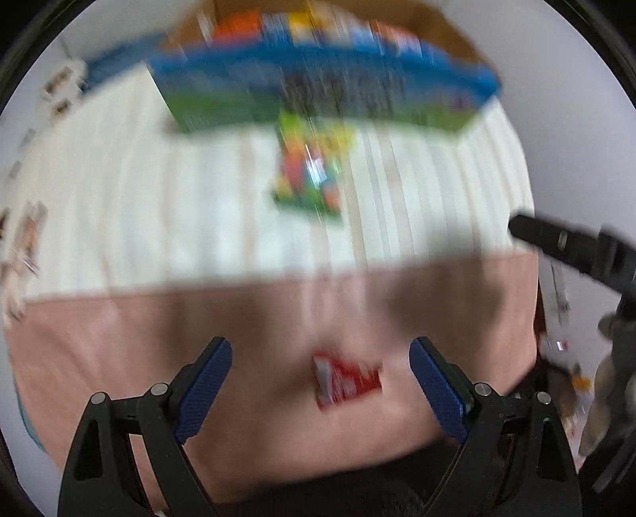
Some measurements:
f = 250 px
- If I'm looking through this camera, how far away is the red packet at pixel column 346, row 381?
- Estimated at 0.219 m.
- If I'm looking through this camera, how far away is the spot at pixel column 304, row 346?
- Estimated at 0.214 m.
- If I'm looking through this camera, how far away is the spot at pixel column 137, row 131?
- Estimated at 0.185 m.
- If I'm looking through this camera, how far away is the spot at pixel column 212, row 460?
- Estimated at 0.194 m.
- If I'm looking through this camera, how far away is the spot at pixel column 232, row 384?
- Estimated at 0.202 m.
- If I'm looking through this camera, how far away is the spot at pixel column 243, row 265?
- Estimated at 0.204 m.
